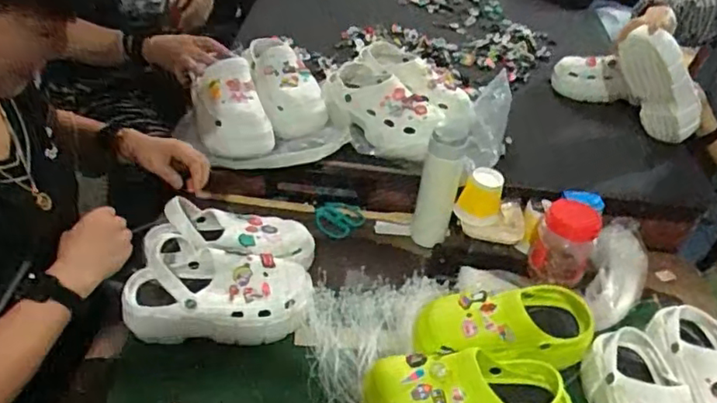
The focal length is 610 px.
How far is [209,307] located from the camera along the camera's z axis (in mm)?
811

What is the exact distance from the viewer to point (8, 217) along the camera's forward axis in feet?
2.363

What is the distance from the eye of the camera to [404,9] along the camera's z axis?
1612mm

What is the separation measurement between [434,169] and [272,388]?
435mm

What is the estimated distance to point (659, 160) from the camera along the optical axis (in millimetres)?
1137

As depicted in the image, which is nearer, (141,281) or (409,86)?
(141,281)

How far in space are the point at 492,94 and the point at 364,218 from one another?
0.340 meters

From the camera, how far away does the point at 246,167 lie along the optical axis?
1022 millimetres

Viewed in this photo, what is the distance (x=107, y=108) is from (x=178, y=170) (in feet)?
1.567

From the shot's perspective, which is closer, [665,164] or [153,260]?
[153,260]

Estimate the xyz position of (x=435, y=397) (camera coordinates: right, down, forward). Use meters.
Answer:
(0.091, 0.231, 0.710)

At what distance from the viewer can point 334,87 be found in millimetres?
1087

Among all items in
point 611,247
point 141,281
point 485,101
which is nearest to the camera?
point 141,281

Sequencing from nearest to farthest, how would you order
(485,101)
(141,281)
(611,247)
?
(141,281) → (611,247) → (485,101)

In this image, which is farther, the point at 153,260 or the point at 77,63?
the point at 77,63

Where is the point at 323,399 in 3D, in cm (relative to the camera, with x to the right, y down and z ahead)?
(-4.4, 25.1, 76.8)

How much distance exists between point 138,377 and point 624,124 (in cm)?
102.3

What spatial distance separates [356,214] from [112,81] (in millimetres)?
582

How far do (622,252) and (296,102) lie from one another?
609 millimetres

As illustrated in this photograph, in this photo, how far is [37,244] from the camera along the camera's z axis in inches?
29.36

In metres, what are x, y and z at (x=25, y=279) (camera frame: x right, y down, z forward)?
(-0.381, 0.089, 0.693)

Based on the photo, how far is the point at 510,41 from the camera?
1.455m

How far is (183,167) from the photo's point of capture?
915 millimetres
